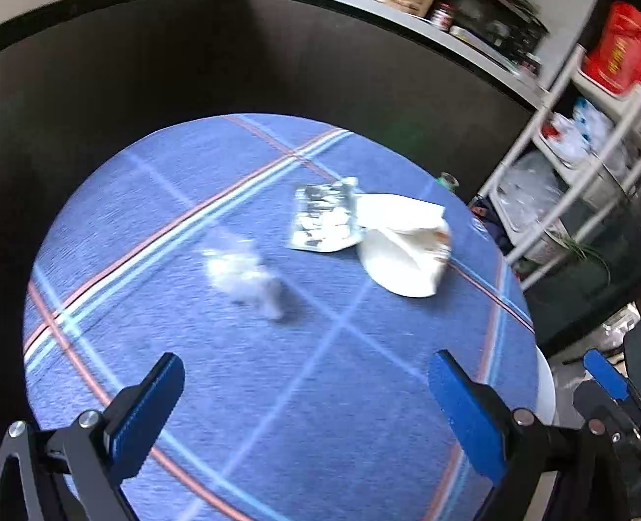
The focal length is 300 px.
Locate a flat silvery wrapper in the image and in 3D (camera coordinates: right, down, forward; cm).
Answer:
(324, 219), at (0.4, -4.0, 29.4)

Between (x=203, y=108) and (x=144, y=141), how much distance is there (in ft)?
2.853

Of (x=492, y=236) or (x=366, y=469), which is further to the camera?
(x=492, y=236)

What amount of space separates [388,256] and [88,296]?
258 millimetres

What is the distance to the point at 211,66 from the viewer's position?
0.884 m

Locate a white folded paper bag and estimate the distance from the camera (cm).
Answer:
[405, 246], 25.3 cm

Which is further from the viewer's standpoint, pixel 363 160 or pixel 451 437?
pixel 363 160

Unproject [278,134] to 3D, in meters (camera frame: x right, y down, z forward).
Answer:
(-0.056, -0.175, 0.389)

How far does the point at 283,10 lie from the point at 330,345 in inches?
40.95

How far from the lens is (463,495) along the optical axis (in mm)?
175

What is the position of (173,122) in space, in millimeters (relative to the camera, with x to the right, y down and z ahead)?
(-450, -430, 786)

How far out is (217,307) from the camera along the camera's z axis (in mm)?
218

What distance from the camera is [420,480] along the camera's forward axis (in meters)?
0.178

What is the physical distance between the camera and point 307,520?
0.142 m

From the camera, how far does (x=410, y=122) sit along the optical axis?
1.041 metres

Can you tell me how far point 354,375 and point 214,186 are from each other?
0.226 metres

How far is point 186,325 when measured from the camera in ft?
0.658

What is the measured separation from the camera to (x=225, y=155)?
1.075ft

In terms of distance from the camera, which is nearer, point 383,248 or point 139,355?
point 139,355

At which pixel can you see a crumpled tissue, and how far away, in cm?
[243,276], 20.4 cm
